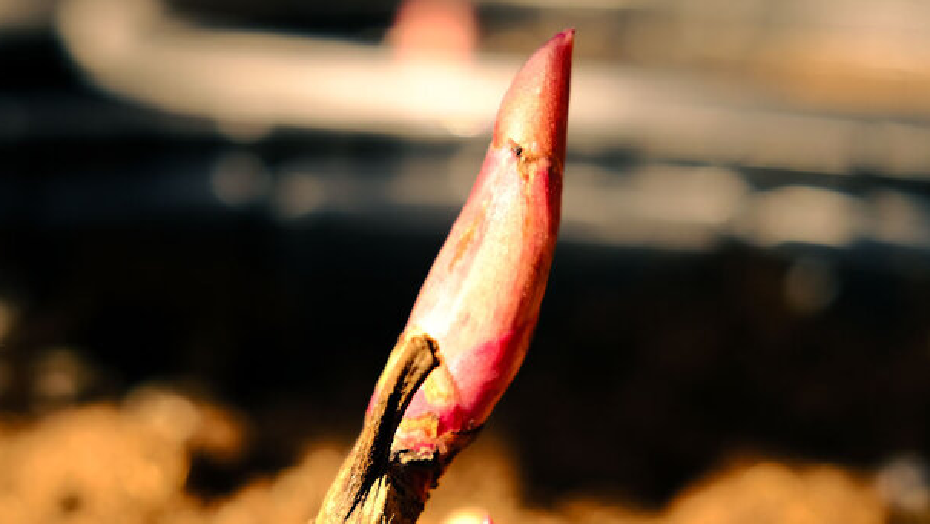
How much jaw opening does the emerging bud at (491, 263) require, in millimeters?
8
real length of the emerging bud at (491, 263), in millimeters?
33
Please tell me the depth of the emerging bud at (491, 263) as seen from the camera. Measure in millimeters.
149
